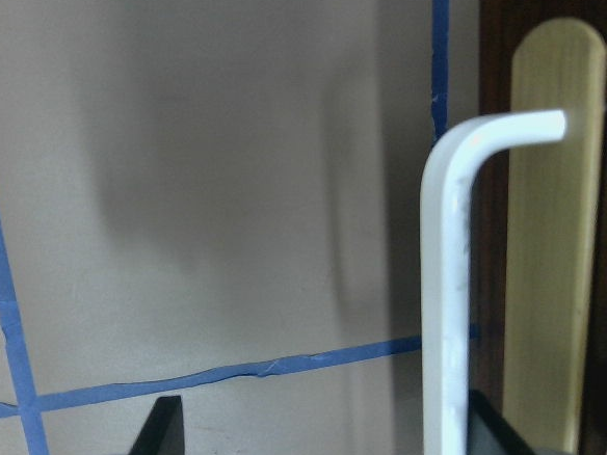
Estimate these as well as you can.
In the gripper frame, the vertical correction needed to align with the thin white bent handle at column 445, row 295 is 4.2 centimeters up.
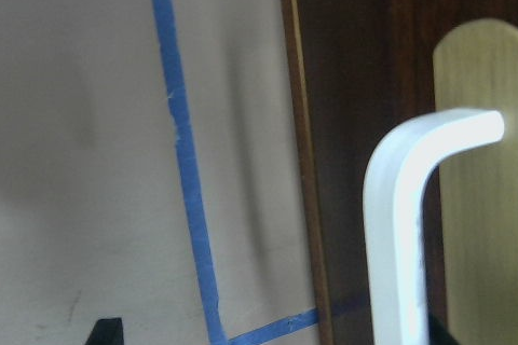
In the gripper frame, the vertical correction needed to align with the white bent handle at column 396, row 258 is 3.1 centimeters up.
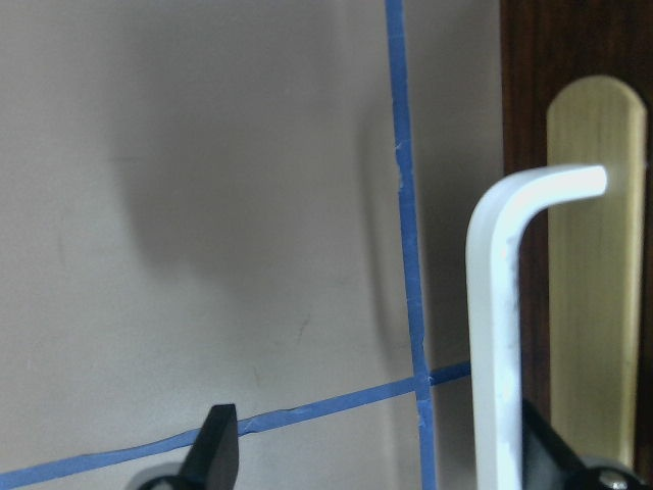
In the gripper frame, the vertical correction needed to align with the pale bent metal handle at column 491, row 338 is 3.2 centimeters up.
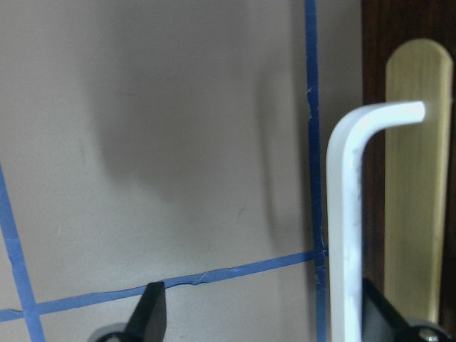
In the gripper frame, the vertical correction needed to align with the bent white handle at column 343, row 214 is 4.1 centimeters up.
